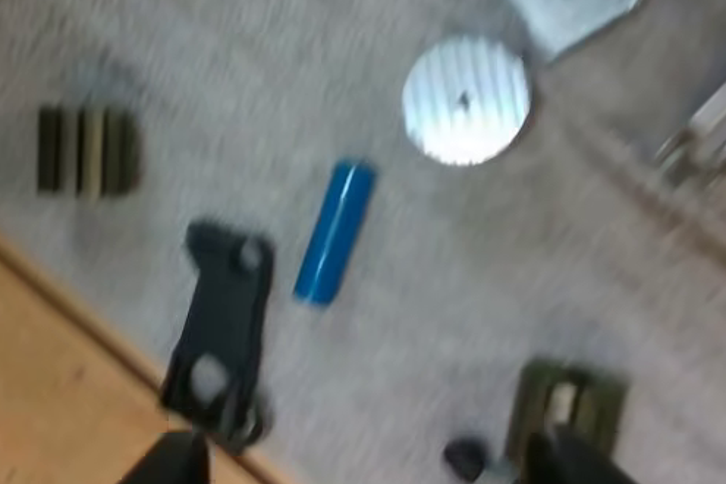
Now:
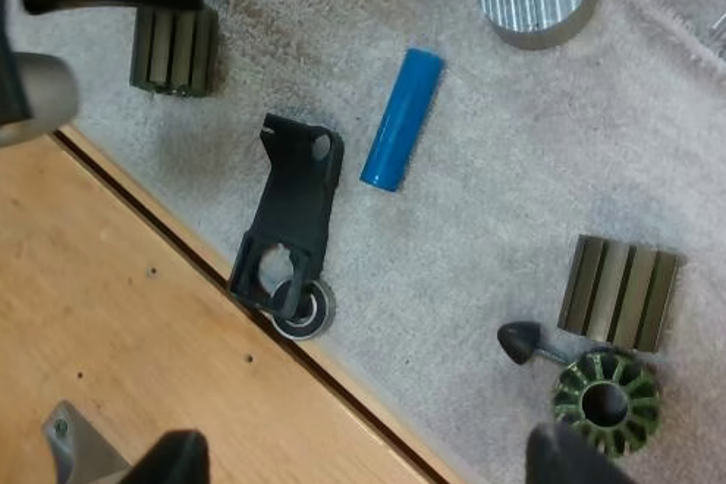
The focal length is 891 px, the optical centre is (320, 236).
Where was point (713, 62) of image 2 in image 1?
[655, 190]
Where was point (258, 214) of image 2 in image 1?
[187, 326]
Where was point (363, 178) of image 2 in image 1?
[296, 289]
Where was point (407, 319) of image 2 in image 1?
[347, 431]
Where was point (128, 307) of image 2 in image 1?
[56, 409]
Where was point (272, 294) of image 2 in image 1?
[206, 406]
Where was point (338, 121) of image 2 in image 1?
[266, 226]
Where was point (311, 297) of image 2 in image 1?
[248, 411]
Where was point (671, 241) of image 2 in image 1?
[615, 363]
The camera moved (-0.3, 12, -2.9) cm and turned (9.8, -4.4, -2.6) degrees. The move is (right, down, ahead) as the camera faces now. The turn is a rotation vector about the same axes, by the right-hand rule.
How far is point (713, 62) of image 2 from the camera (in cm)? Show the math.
Match in image 1: (655, 190)
Lens distortion: small
Corrected for the turn = (655, 190) rotated by (-9.8, 4.4, 2.6) degrees = (737, 362)
Disparity in y = 362 - 62 = 300 px
Pixels from centre = 362 - 236 = 126 px
Depth = (focal length * move down - pixels from centre * move ahead) / disparity = (891 * 12 - 126 * (-2.9)) / 300 = (10692 - (-365.4)) / 300 = 11057.4 / 300 = 36.9 cm
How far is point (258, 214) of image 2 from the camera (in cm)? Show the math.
Match in image 1: (187, 326)
Lens distortion: small
Corrected for the turn = (187, 326) rotated by (-9.8, 4.4, 2.6) degrees = (246, 478)
Disparity in y = 478 - 214 = 264 px
Pixels from centre = 478 - 236 = 242 px
Depth = (focal length * move down - pixels from centre * move ahead) / disparity = (891 * 12 - 242 * (-2.9)) / 264 = (10692 - (-701.8)) / 264 = 11393.8 / 264 = 43.2 cm
